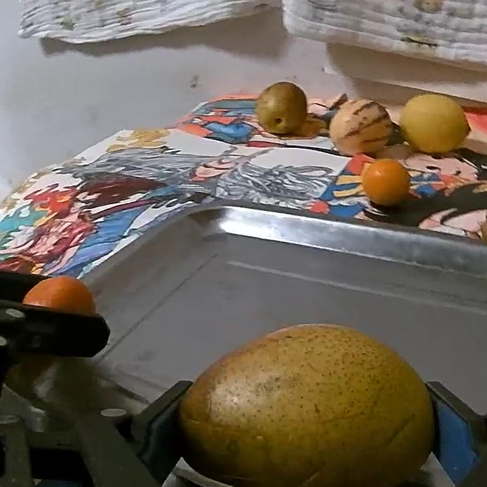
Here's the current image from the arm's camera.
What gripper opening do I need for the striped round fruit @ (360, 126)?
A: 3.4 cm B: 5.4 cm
B
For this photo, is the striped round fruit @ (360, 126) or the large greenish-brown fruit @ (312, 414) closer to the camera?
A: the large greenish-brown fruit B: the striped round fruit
A
